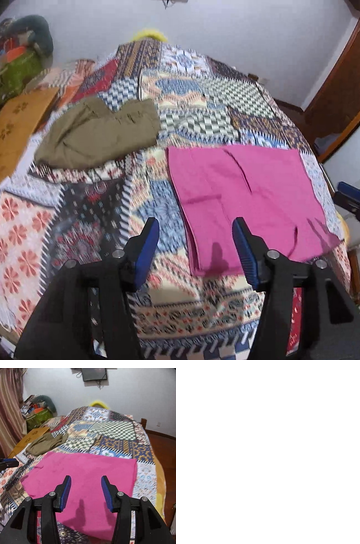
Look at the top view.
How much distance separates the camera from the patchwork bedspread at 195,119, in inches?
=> 13.3 in
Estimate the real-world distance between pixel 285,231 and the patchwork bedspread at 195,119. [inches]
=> 10.6 in
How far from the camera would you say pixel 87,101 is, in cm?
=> 31.7 cm
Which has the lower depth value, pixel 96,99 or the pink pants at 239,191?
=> the pink pants at 239,191
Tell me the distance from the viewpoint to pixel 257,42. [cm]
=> 108.5 cm
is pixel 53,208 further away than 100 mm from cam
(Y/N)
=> Y
